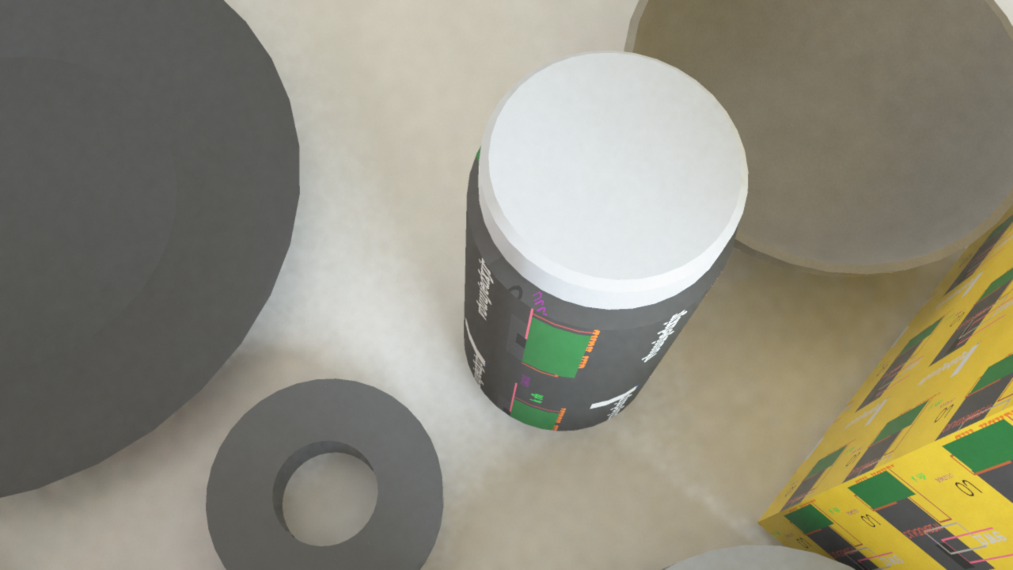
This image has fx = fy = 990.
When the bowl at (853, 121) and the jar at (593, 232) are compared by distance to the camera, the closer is the jar.
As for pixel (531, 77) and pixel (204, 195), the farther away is pixel (204, 195).
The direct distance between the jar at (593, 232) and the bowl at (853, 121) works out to 20 centimetres.
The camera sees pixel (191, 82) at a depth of 36 centimetres.
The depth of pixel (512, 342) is 26 centimetres.
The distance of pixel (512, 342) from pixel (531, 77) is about 7 centimetres.
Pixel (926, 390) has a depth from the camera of 25 centimetres.
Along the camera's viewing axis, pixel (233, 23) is 36 centimetres out.
